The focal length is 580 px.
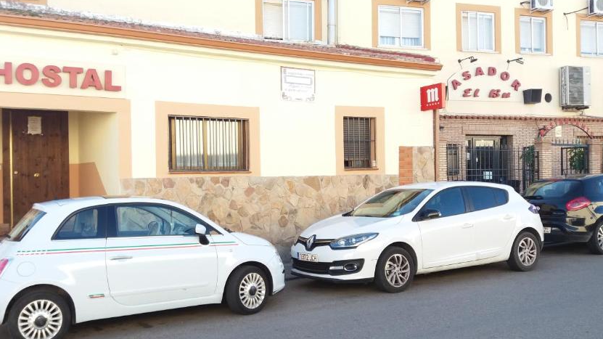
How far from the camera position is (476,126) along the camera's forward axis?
18.2 meters

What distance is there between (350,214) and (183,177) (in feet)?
10.1

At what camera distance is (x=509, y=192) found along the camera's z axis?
981 centimetres

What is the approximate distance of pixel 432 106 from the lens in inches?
493

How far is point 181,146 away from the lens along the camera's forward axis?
34.5 feet

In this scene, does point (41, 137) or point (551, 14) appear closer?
point (41, 137)

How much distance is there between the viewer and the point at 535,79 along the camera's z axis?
19.2 meters

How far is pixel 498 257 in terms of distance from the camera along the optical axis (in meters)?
9.34

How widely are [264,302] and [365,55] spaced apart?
656 centimetres

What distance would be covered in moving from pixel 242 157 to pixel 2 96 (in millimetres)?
4345

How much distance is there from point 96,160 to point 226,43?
10.6ft

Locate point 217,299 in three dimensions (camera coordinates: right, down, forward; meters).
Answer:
(-1.01, 1.56, 6.98)

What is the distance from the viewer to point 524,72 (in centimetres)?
1911

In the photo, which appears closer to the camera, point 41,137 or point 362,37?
point 41,137

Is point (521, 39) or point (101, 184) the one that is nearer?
point (101, 184)

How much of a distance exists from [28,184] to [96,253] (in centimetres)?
567

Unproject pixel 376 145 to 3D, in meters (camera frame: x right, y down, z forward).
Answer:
(1.59, -0.51, 12.52)

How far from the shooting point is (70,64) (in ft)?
30.3

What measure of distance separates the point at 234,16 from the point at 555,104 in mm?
10915

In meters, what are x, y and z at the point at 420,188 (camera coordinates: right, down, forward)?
(1.89, 0.30, 9.34)

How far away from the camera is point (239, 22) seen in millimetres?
16611

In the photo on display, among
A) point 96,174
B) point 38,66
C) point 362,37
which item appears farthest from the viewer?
point 362,37

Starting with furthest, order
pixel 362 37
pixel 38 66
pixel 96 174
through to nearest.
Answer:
1. pixel 362 37
2. pixel 96 174
3. pixel 38 66
